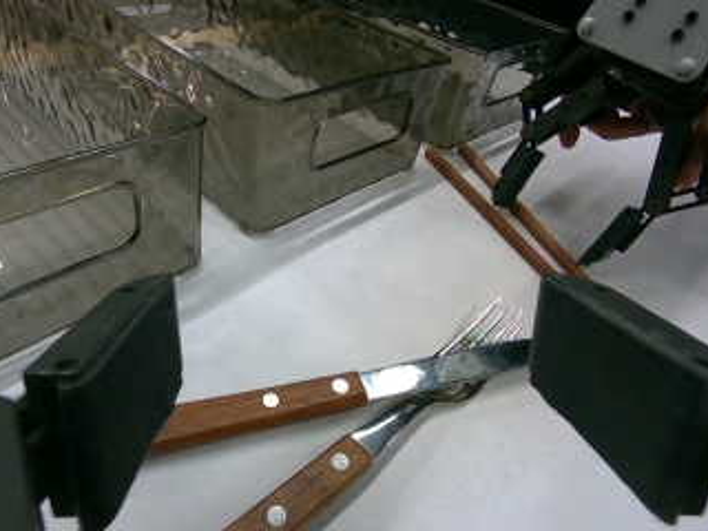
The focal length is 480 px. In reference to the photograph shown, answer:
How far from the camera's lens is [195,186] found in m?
0.20

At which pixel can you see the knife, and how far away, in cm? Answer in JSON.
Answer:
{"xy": [257, 412], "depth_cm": 16.9}

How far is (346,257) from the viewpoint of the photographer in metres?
0.26

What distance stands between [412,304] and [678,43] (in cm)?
16.7

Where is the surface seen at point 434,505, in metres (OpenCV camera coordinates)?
(0.027, 0.083, 0.167)

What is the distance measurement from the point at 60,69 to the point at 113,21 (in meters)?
0.04

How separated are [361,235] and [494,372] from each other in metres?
0.11

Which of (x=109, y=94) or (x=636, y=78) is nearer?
(x=109, y=94)

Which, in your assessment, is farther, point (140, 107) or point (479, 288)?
point (479, 288)

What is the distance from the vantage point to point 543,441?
0.20 metres

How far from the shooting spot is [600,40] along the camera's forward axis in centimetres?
24.4

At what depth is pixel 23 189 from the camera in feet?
0.45

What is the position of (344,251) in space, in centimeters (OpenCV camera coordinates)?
(-0.6, -0.8, 26.1)

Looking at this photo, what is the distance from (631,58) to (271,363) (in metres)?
0.22

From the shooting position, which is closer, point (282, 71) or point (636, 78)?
point (636, 78)

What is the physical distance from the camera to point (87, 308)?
186 mm

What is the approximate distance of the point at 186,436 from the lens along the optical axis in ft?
0.52

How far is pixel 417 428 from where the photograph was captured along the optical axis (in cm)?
18.8
